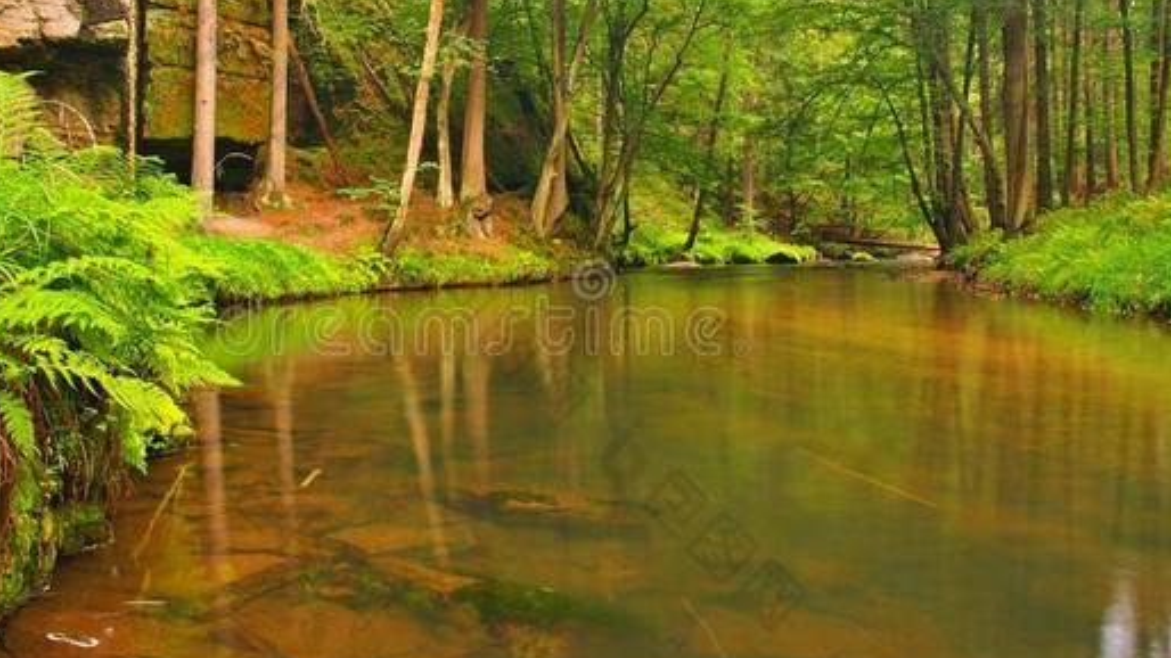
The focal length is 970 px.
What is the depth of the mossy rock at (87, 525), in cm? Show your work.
Edge pixels: (57, 528), (112, 528)
Real size ≈ 22.4 cm
Size in pixels = 112 - 57 = 55 px
Depth = focal length × real size / size in pixels = 970 × 22.4 / 55 = 395.1 cm
